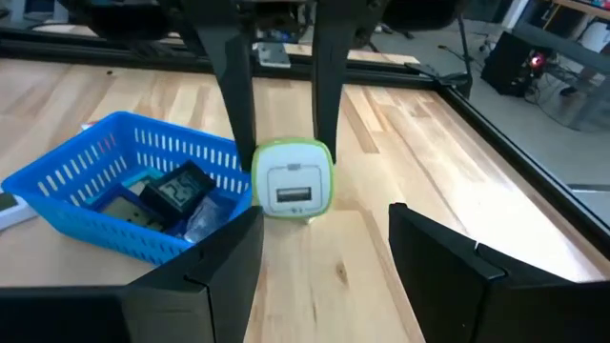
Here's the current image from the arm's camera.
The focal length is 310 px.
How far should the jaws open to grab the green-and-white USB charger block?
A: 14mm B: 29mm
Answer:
B
